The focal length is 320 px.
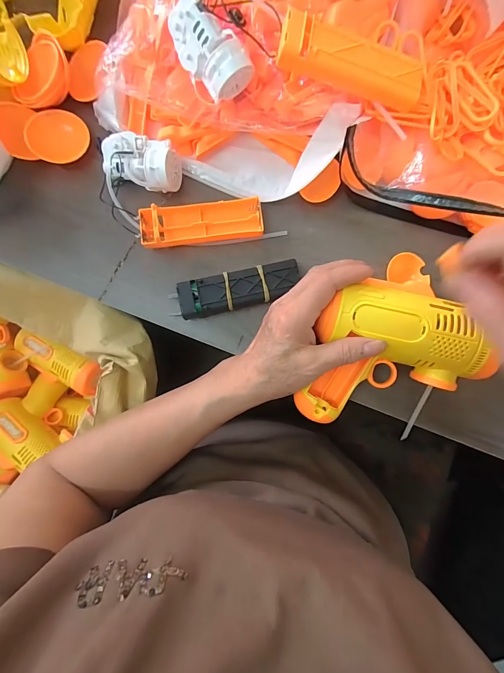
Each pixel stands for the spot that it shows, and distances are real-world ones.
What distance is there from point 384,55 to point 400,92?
27 millimetres

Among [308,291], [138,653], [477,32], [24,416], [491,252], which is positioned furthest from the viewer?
[24,416]

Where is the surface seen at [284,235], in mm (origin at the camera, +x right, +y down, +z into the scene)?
(31, -97, 301)

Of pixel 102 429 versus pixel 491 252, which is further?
pixel 102 429

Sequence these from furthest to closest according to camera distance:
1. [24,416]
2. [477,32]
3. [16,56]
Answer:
1. [24,416]
2. [16,56]
3. [477,32]

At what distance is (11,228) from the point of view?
1.016 feet

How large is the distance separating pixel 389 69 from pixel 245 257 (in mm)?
176

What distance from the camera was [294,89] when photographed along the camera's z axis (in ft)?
0.801

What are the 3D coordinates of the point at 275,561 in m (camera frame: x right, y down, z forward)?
(0.014, 0.132, 0.185)

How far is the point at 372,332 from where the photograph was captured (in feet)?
0.785

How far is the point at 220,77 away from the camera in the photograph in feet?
0.793

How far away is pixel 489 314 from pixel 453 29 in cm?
26.7

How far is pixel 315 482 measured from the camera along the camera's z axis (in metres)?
0.299

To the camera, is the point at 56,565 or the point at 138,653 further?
the point at 56,565

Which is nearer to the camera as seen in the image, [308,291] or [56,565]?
[56,565]

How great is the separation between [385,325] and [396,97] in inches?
6.83

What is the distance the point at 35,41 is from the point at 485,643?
908mm

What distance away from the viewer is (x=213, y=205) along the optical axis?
0.968 ft

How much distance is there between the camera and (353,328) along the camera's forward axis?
0.787 ft

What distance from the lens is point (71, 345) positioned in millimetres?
379

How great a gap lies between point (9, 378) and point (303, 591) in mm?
452

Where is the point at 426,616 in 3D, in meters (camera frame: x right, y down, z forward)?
(0.101, 0.163, 0.183)

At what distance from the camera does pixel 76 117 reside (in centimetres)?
30.3
